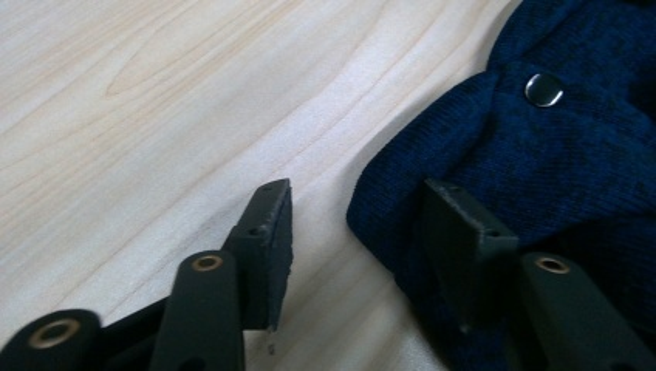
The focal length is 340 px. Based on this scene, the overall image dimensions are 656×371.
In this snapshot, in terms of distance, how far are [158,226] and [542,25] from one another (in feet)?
0.527

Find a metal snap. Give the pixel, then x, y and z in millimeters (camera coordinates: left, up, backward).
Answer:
(543, 90), at (-71, 32, -110)

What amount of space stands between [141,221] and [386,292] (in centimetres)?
8.5

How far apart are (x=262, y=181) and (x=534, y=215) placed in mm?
84

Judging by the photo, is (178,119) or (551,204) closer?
(551,204)

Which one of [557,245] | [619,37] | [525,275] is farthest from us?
[619,37]

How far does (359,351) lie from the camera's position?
10.4 centimetres

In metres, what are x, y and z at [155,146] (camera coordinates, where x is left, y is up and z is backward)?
(0.063, 0.014, -0.121)

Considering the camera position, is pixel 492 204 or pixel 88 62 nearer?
pixel 492 204

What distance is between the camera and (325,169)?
0.402ft

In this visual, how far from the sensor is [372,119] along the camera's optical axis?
13.0cm

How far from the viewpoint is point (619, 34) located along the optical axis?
12.2cm

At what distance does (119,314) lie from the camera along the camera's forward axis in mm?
104

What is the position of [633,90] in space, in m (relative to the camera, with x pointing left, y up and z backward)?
(-0.107, 0.034, -0.117)

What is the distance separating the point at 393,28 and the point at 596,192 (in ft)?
0.325

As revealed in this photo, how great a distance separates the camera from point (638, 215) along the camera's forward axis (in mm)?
81

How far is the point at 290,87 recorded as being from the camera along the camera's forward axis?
132mm

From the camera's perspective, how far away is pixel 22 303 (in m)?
0.103
